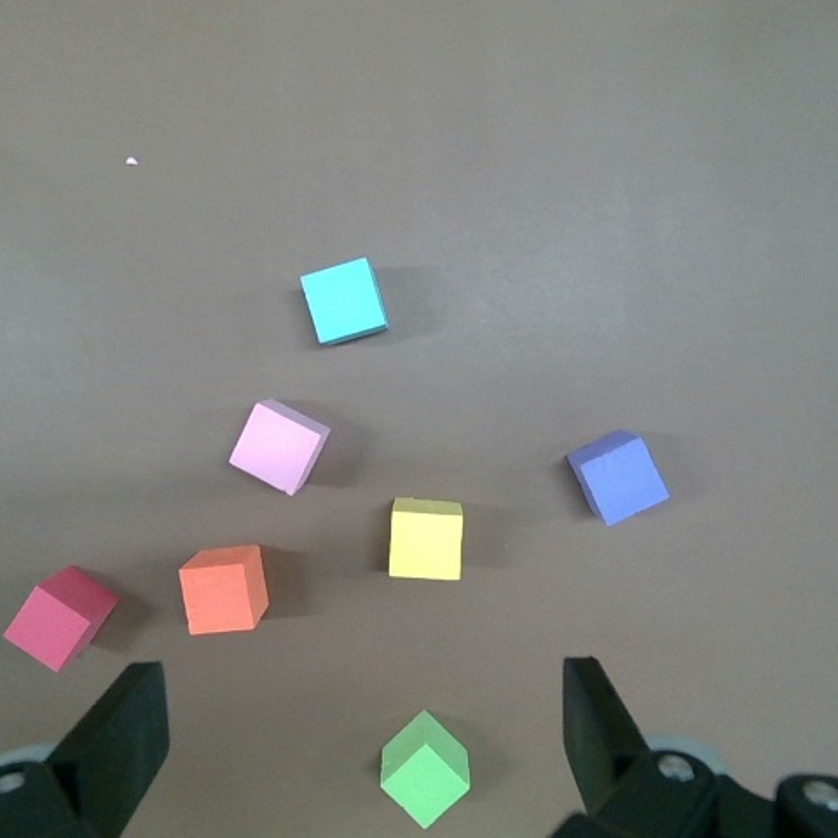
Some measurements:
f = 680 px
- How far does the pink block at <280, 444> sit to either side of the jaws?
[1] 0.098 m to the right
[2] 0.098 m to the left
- 2
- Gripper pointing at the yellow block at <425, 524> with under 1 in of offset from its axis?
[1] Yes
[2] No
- 2
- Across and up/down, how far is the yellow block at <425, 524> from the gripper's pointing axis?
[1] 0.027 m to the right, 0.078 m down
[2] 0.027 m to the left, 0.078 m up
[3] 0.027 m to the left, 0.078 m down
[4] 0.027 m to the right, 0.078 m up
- 1
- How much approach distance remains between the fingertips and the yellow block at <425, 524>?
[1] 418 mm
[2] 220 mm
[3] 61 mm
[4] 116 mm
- 1
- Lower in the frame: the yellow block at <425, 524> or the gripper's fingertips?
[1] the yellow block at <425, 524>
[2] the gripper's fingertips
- 2
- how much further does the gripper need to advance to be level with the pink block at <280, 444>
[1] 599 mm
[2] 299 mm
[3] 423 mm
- 3
